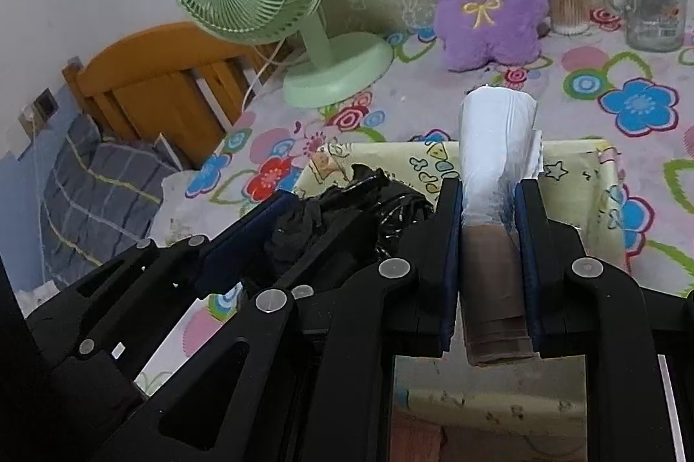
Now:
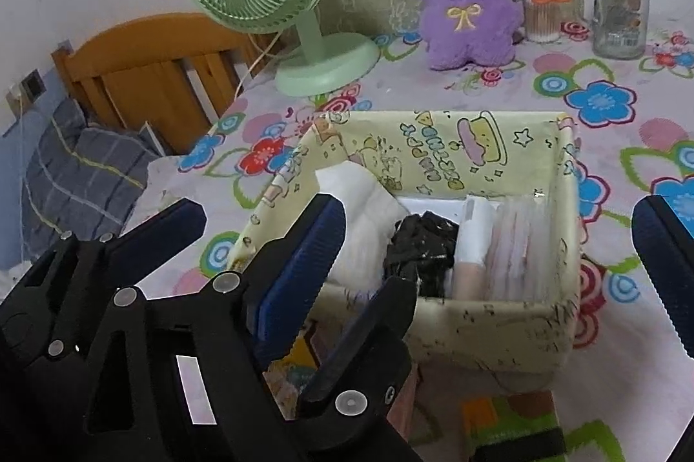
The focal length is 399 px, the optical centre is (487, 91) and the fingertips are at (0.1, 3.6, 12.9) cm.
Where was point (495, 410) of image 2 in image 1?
out of view
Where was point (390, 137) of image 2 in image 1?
[399, 172]
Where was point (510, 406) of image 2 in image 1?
out of view
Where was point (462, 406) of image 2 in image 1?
out of view
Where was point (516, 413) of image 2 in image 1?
out of view
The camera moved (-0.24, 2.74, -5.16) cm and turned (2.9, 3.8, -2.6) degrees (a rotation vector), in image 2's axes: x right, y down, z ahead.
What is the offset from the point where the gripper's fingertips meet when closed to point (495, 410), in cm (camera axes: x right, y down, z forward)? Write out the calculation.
Match in image 1: out of view, so can't triangulate
Estimated depth ≈ 16.9 cm
Right of the camera ≈ 0.4 cm
Down from the camera ≈ 17.7 cm
From the fingertips = (right, down, depth) - fingertips = (0.4, 17.7, 16.9) - (0.1, 3.6, 12.9) = (0.3, 14.1, 4.0) cm
If I closed now, would that point be between the fingertips? no
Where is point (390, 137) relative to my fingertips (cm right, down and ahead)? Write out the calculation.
Match in image 1: (399, 172)
Lens distortion: small
Corrected for the turn = (399, 172) rotated by (-2.9, -3.8, 2.6) degrees = (365, 190)
Shift in y = 190 - 137 = 53 px
Pixels from centre = 190 - 91 = 99 px
Depth = (focal length · move down - pixels from centre · move ahead) / shift = (399 · 2.74 - 99 · (-5.16)) / 53 = (1093.26 - (-510.84)) / 53 = 1604.1 / 53 = 30.3 cm
Right of the camera ≈ -7.6 cm
Down from the camera ≈ 3.6 cm
From the fingertips = (right, down, depth) - fingertips = (-7.6, 3.6, 30.3) - (0.1, 3.6, 12.9) = (-7.7, 0.0, 17.4) cm
If I closed now, would that point be between the fingertips? no
